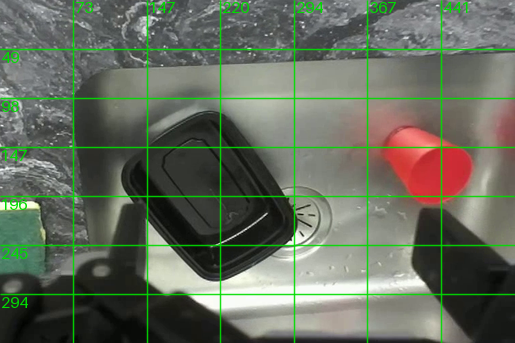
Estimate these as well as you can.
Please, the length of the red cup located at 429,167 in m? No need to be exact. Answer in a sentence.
Measured end to end, the red cup located at 429,167 is approximately 0.11 m.
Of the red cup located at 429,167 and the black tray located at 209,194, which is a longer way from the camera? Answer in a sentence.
Between the red cup located at 429,167 and the black tray located at 209,194, the more distant from the lens is the black tray.
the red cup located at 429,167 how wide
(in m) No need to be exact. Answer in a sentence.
The real width of the red cup located at 429,167 is roughly 0.07 m.
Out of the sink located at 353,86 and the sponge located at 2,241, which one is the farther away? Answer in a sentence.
Of the sink located at 353,86 and the sponge located at 2,241, the one sitting further away is the sink.
